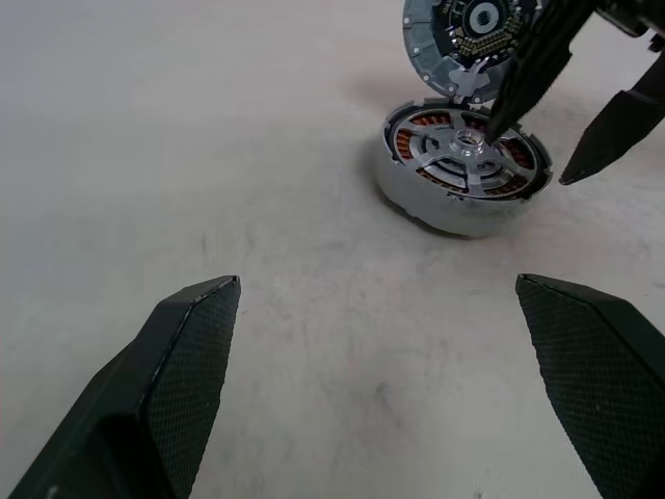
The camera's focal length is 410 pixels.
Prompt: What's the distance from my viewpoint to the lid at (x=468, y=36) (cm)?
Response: approximately 22.9 cm

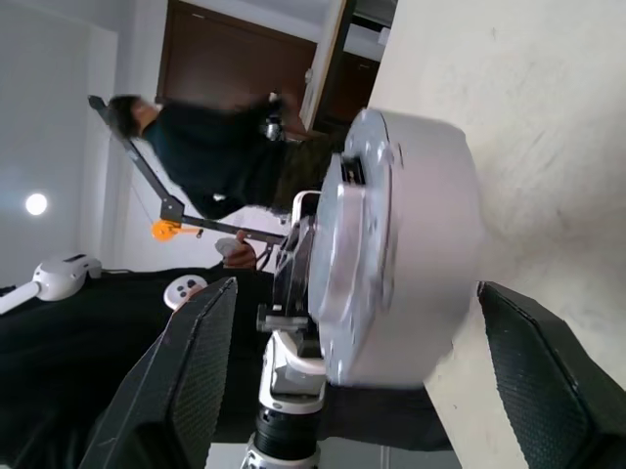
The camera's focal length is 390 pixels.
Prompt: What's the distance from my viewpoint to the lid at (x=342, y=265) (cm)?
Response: approximately 8.7 cm

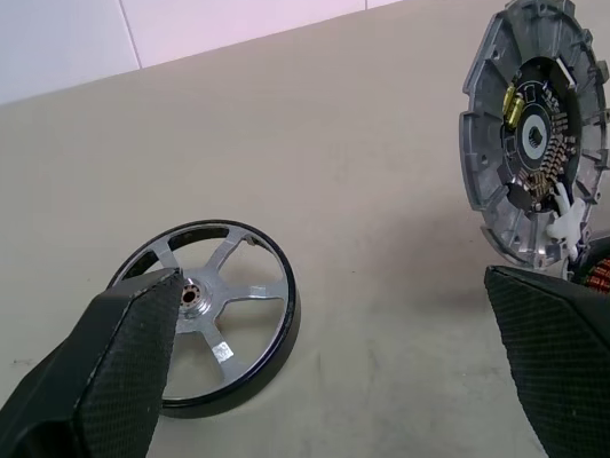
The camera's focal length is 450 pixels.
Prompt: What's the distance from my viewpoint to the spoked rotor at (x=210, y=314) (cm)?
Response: approximately 18.7 cm

